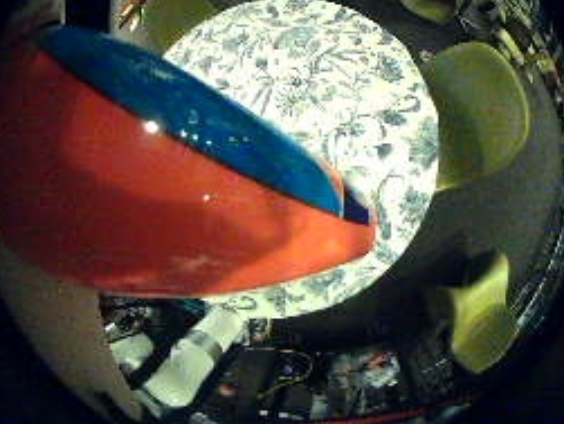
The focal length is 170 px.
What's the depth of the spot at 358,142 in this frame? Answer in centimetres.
28.7cm
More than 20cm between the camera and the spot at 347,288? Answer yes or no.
yes
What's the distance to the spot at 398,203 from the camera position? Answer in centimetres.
28.8cm
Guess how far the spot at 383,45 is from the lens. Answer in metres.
0.229m
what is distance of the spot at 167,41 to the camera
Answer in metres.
0.599m
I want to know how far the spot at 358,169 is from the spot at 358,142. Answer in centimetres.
5.3cm
